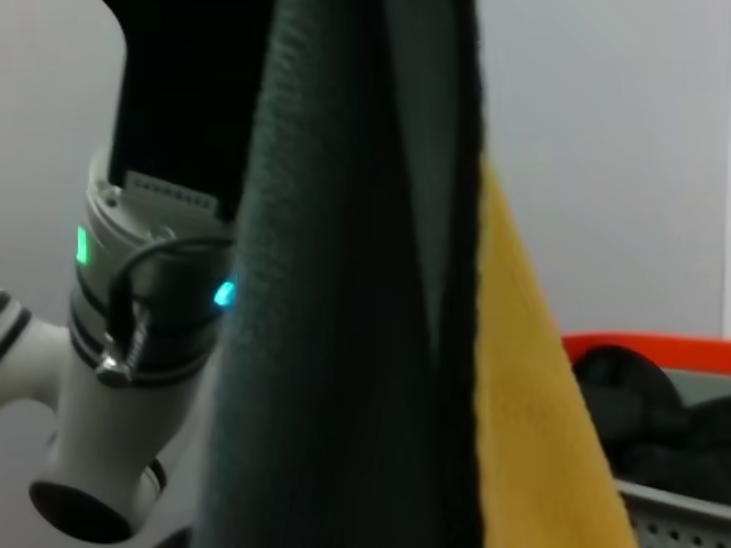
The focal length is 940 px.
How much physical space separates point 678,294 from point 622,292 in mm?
54

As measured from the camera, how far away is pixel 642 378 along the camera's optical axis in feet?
2.150

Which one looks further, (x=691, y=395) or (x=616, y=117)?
(x=616, y=117)

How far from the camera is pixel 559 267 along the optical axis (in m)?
0.782

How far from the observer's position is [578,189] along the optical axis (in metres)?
0.785

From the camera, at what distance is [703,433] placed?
0.610 m

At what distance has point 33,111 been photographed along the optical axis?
0.658 meters

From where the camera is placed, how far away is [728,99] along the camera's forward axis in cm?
82.2

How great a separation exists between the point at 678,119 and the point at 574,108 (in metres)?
0.099

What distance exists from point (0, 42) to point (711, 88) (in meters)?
0.572

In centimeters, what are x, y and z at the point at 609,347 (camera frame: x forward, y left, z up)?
(68.4, -17.7, -5.3)

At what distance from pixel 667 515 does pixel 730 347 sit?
0.290 m

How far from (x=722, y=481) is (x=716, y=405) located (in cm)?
26.3

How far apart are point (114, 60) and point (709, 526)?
0.499m

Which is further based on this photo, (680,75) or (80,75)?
(680,75)

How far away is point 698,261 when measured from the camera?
2.692 ft

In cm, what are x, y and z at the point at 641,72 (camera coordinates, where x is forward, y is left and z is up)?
(79.9, -23.2, 17.0)

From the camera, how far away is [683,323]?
32.24 inches

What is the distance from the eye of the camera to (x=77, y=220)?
668 millimetres

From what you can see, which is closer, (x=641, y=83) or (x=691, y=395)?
(x=691, y=395)

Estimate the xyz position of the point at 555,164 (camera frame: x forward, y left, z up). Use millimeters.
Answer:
(778, -156, 90)
